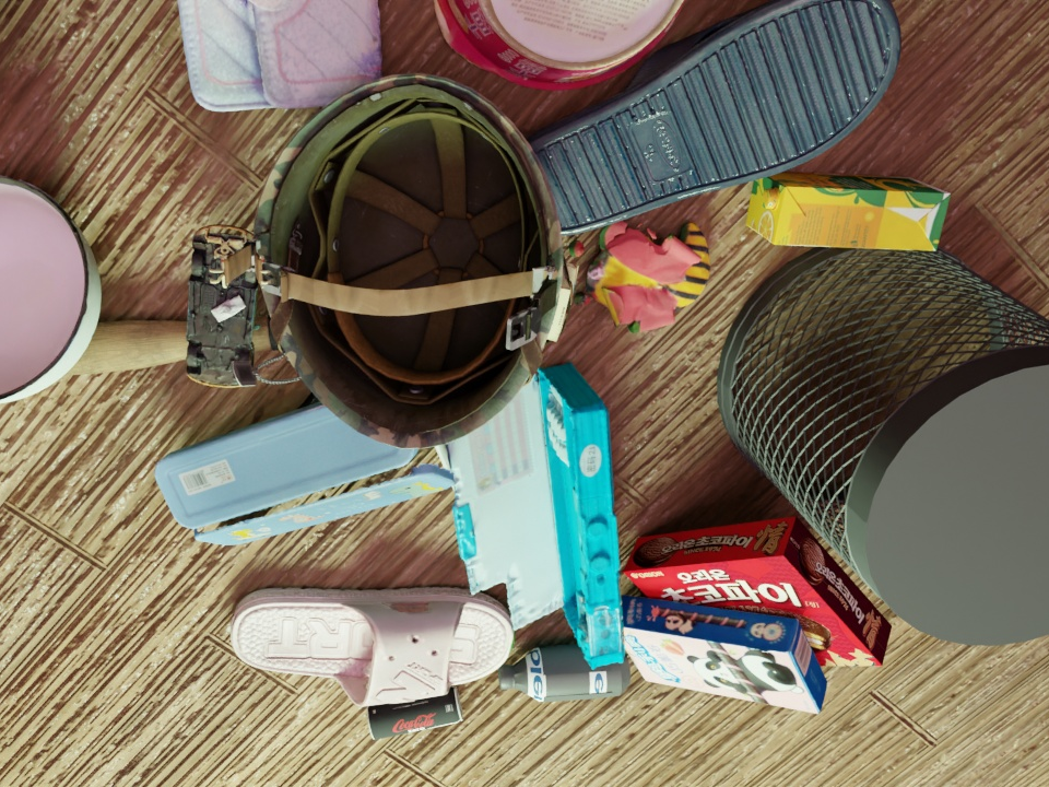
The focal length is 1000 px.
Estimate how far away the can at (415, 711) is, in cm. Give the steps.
Opposite edges: (369, 725), (459, 704)
Physical size ≈ 8.1 cm
Apparent size = sqrt((459 - 369)^2 + (725 - 704)^2) = 92 px
Depth = focal length * physical size / apparent size = 1000 * 8.1 / 92 = 88.0 cm
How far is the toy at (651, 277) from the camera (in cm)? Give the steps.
Opposite edges: (582, 275), (709, 275)
Physical size ≈ 9.2 cm
Apparent size = 709 - 582 = 127 px
Depth = focal length * physical size / apparent size = 1000 * 9.2 / 127 = 72.4 cm
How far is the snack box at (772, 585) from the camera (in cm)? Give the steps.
Opposite edges: (637, 539), (889, 637)
Physical size ≈ 21.3 cm
Apparent size = sqrt((889 - 637)^2 + (637 - 539)^2) = 270 px
Depth = focal length * physical size / apparent size = 1000 * 21.3 / 270 = 78.9 cm
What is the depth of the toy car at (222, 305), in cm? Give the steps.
Opposite edges: (225, 225), (220, 387)
Physical size ≈ 11.1 cm
Apparent size = sqrt((225 - 220)^2 + (387 - 225)^2) = 162 px
Depth = focal length * physical size / apparent size = 1000 * 11.1 / 162 = 68.5 cm
